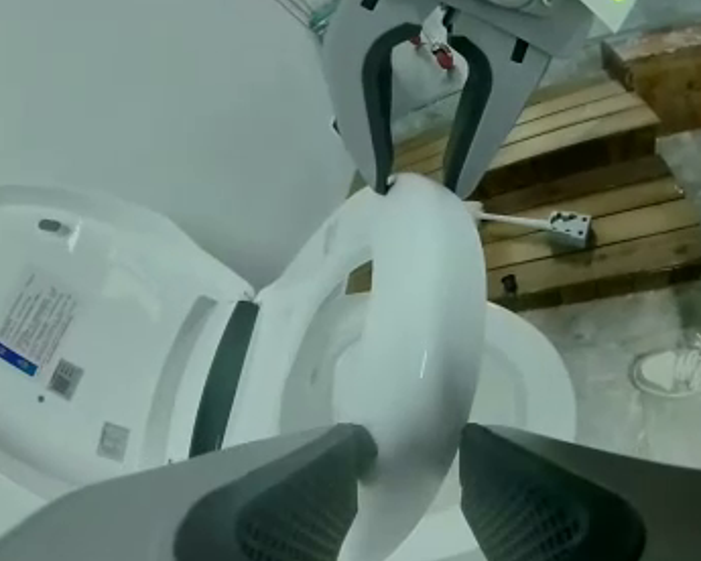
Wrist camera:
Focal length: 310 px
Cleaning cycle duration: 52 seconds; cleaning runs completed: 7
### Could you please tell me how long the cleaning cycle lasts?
The cleaning cycle lasts 52 seconds.

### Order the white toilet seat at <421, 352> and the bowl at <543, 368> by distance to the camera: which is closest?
The white toilet seat sits closer.

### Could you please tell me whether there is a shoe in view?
Yes, on the right.

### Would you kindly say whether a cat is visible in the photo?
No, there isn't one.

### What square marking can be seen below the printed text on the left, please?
A QR-style code

